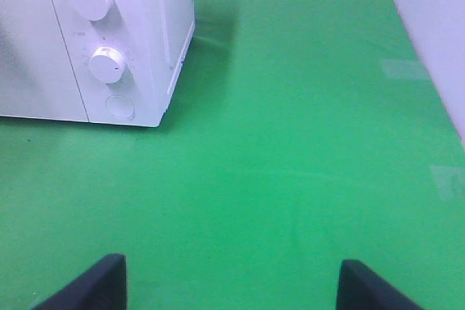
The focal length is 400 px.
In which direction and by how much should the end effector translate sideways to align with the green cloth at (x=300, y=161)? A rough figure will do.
Right by 9 cm.
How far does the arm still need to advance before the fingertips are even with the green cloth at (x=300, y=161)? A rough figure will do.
Roughly 39 cm.
